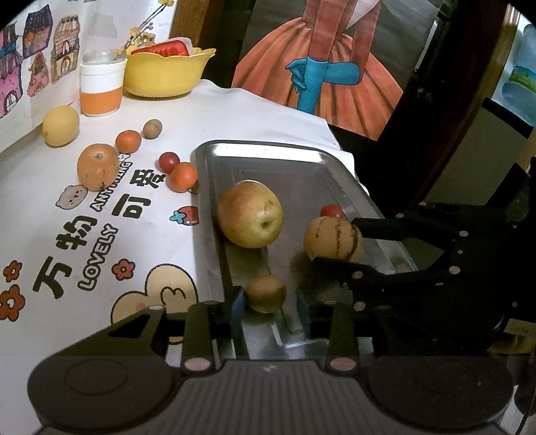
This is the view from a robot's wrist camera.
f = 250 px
If rows were numbered upward starting from the bottom edge, which of the red cherry tomato at (168, 160) or the small brown kiwi-like fruit at (267, 290) would be in a lower-numbered row? Answer: The small brown kiwi-like fruit
Of the red cherry tomato at (168, 160) or the small brown kiwi-like fruit at (267, 290), which one would someone be wrong to call the one on the left in this photo? Answer: The small brown kiwi-like fruit
Would it be wrong to deny that the red cherry tomato at (168, 160) is to the left of the small brown kiwi-like fruit at (267, 290), from the camera's perspective? Answer: Yes
If someone denied that the red cherry tomato at (168, 160) is nearer the camera than the small brown kiwi-like fruit at (267, 290), would they be right or wrong? Answer: Right
Under the rule 'ignore the small brown kiwi-like fruit at (267, 290) unless it is the farther of it and the red cherry tomato at (168, 160) from the lens', is the small brown kiwi-like fruit at (267, 290) ignored? Answer: Yes
